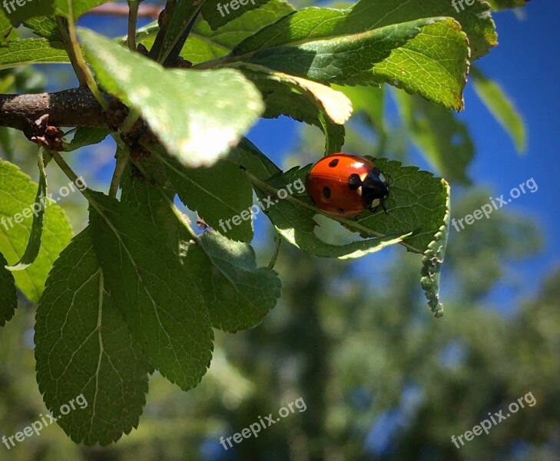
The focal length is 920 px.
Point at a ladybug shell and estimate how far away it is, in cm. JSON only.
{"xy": [346, 185], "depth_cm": 8.0}
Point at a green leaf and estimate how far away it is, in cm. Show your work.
Pixel: (87, 352)
Edge pixels: (67, 247), (105, 444)
Apparent size = √((105 − 67)² + (444 − 247)²) = 201 px
Real size ≈ 1.8 cm
Depth = focal length × real size / apparent size = 920 × 1.8 / 201 = 8.2 cm
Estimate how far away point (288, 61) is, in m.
0.074
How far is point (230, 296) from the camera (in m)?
0.084
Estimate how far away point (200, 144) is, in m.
0.054
